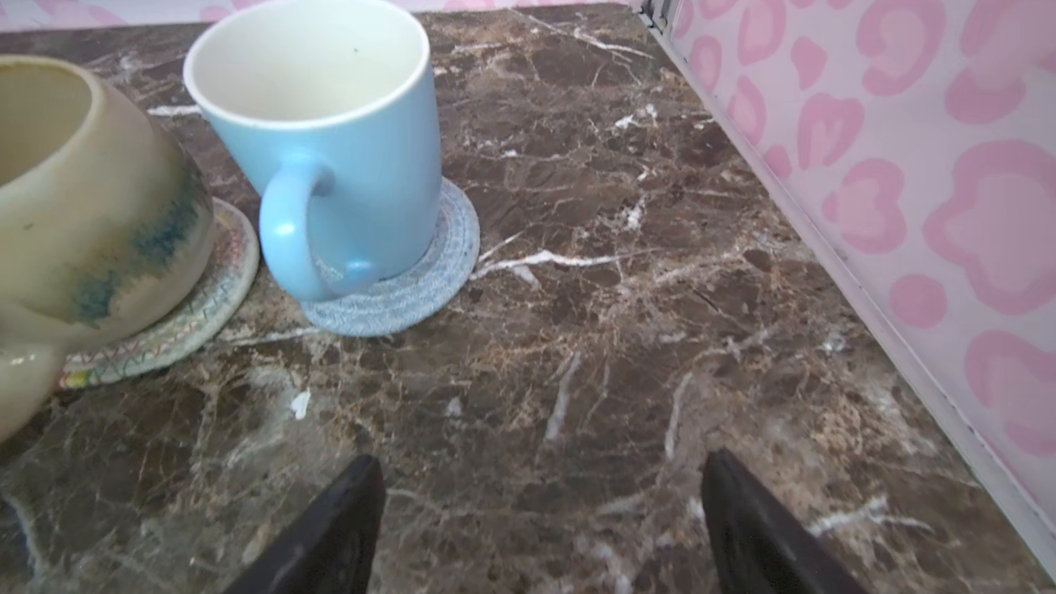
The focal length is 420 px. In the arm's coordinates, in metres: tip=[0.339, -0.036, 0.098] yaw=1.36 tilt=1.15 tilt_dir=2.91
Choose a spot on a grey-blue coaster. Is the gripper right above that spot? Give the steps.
Grey-blue coaster: pixel (381, 310)
Spot straight below the gripper: (526, 530)
Offset right in the picture ≈ -0.074 m
Offset up in the picture ≈ 0.086 m
Picture right, in the arm's axes = (cos(yaw), sin(yaw)) = (cos(1.36), sin(1.36)) = (0.209, 0.978)
Picture up, in the arm's axes = (-sin(yaw), cos(yaw)) = (-0.978, 0.209)
Move = offset right × picture right + offset up × picture up = -0.074 × (0.209, 0.978) + 0.086 × (-0.978, 0.209) = (-0.100, -0.054) m
Goal = tip + move = (0.339, -0.036) + (-0.100, -0.054) = (0.239, -0.090) m
Length of the move = √((-0.100)² + (-0.054)²) = 0.114 m
Lined up (within 0.02 m)? 0.114 ≥ 0.02, so no
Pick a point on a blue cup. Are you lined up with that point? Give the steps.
Blue cup: pixel (307, 75)
Spot straight below the gripper: (526, 530)
Offset right in the picture ≈ -0.103 m
Offset up in the picture ≈ 0.154 m
Picture right, in the arm's axes = (cos(yaw), sin(yaw)) = (cos(1.36), sin(1.36)) = (0.209, 0.978)
Picture up, in the arm's axes = (-sin(yaw), cos(yaw)) = (-0.978, 0.209)
Move = offset right × picture right + offset up × picture up = -0.103 × (0.209, 0.978) + 0.154 × (-0.978, 0.209) = (-0.172, -0.069) m
Goal = tip + move = (0.339, -0.036) + (-0.172, -0.069) = (0.167, -0.105) m
Length of the move = √((-0.172)² + (-0.069)²) = 0.185 m
Lined up (within 0.02 m)? 0.185 ≥ 0.02, so no
